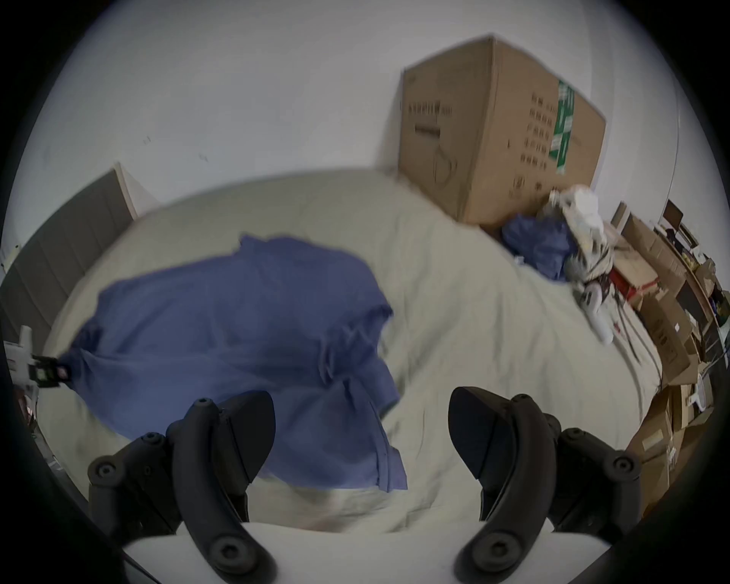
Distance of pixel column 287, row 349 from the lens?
23.7 cm
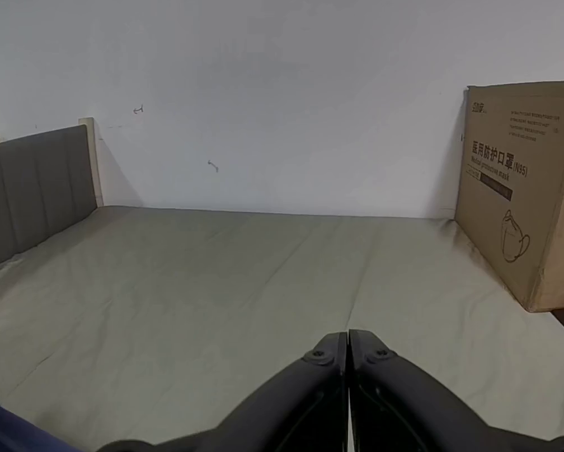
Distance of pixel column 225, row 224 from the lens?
108.2 cm
